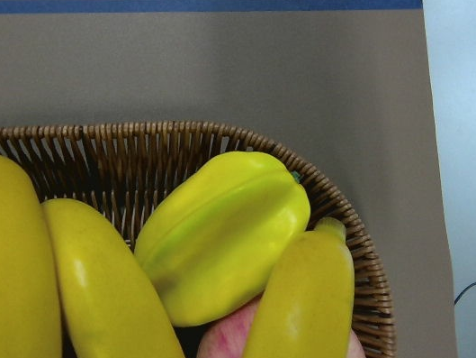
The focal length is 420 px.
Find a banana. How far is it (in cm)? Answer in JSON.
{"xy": [121, 334], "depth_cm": 16.2}
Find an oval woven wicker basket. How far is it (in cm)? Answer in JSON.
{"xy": [120, 167], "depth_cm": 24.4}
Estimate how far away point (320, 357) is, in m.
0.144
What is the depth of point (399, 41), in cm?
28.9
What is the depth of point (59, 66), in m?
0.274
